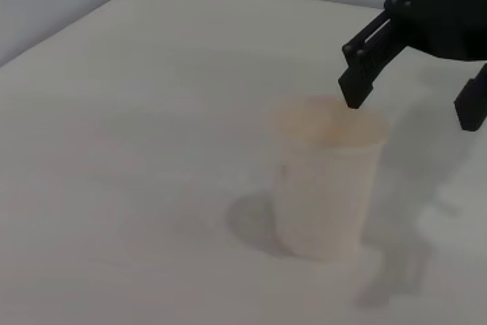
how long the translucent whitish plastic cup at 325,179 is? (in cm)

It's 10 centimetres long.

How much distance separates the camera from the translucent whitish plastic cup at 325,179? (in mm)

Estimated at 463 millimetres.

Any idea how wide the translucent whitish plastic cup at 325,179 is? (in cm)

About 6 centimetres, judging by the image.

